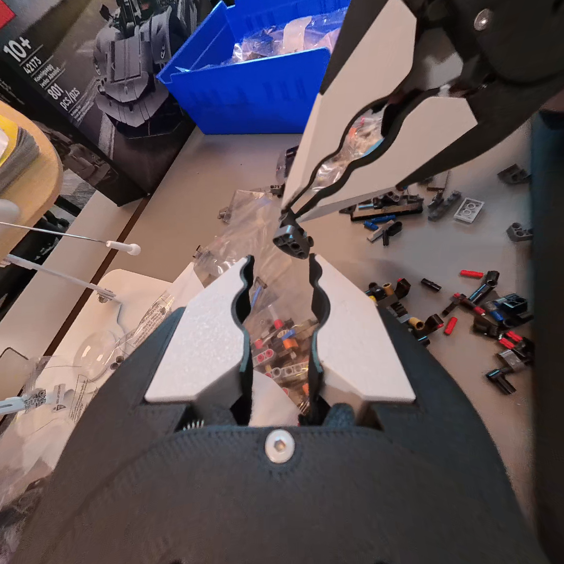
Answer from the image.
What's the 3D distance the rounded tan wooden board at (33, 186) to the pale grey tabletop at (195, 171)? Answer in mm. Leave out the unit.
262
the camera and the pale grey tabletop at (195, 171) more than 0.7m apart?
nope
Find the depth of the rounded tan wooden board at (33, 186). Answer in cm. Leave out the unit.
17.8
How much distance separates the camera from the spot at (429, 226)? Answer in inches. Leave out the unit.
9.3
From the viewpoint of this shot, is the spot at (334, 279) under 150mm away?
yep
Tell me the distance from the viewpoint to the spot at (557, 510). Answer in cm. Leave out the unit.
13.0
